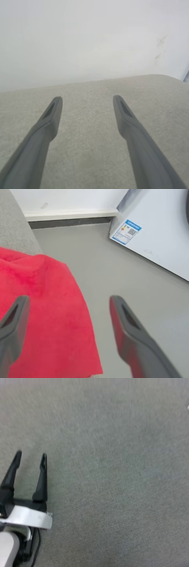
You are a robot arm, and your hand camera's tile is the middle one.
In the depth comparison of the washing machine seen at x=174, y=251 and the spot at x=174, y=195, the closer one is the spot at x=174, y=195.
The 3D distance between the washing machine seen at x=174, y=251 and the small blue-and-white sticker seen at x=126, y=231 comes to 8.4 inches.
Of the spot at x=3, y=284 and the small blue-and-white sticker seen at x=126, y=231, the camera is farther from the small blue-and-white sticker seen at x=126, y=231.
By my estimate, the spot at x=32, y=363 is 6.5 inches from the camera.
The z-distance from the camera to the spot at x=46, y=305 is 7.9 inches.
